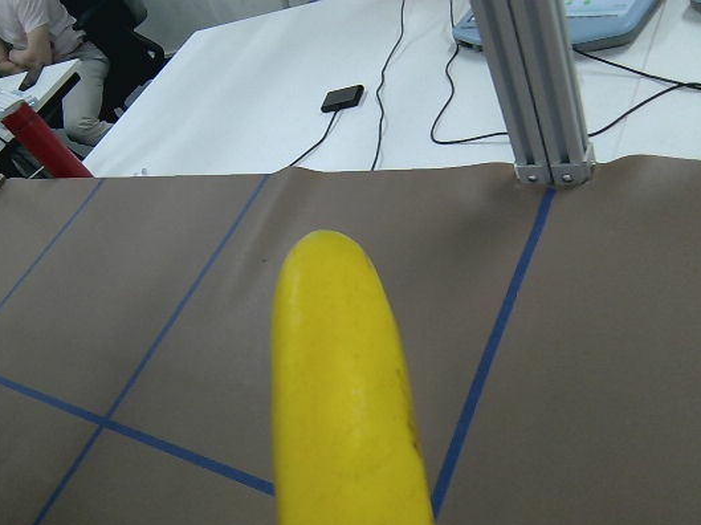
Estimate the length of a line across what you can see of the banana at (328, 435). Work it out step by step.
True span ≈ 3.4 cm
Opposite edges: (273, 438), (415, 432)
Span in pixels = √((415 − 273)² + (438 − 432)²) = 142 px
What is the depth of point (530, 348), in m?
0.503
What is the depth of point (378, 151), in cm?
96.0
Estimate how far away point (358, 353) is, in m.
0.149
